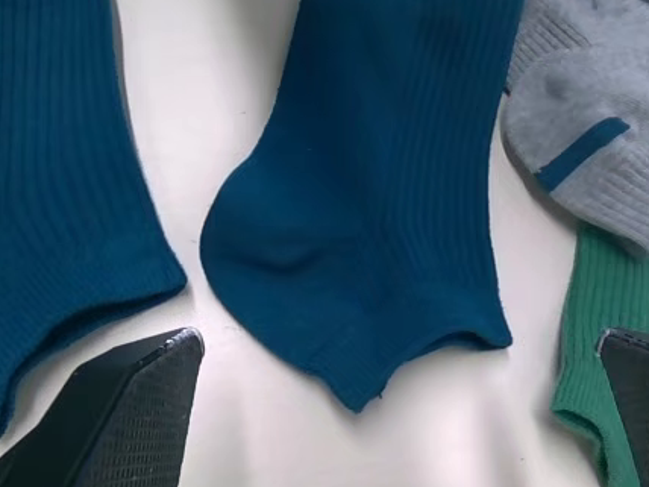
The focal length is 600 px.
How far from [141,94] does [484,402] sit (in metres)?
0.146

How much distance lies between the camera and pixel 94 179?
0.175 meters

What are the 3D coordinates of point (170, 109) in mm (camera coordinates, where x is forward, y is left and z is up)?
(196, 49, 42)

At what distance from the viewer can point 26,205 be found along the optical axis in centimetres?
16.7

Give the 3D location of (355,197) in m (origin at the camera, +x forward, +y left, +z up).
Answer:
(0.192, -0.010, 0.014)

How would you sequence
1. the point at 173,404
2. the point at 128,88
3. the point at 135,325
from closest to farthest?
the point at 173,404 < the point at 135,325 < the point at 128,88

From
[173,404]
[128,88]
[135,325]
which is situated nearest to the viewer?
[173,404]

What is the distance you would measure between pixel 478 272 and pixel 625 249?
55mm

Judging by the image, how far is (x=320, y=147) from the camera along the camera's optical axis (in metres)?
0.197

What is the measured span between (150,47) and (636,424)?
0.596ft

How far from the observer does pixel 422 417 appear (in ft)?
0.570

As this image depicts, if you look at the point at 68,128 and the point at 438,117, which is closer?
the point at 68,128

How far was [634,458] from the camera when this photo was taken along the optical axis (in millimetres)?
87

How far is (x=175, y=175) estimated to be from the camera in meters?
0.187

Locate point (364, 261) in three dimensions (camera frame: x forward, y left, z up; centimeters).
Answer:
(18.5, -1.3, -0.6)

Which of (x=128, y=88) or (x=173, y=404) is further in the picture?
(x=128, y=88)

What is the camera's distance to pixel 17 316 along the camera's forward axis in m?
0.156

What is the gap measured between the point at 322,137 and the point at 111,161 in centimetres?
6.6

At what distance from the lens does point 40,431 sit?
0.219 feet

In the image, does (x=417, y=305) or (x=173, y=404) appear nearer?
(x=173, y=404)

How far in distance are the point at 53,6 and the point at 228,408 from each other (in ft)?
0.444

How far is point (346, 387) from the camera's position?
0.168 metres

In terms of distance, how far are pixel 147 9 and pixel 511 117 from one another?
0.132m
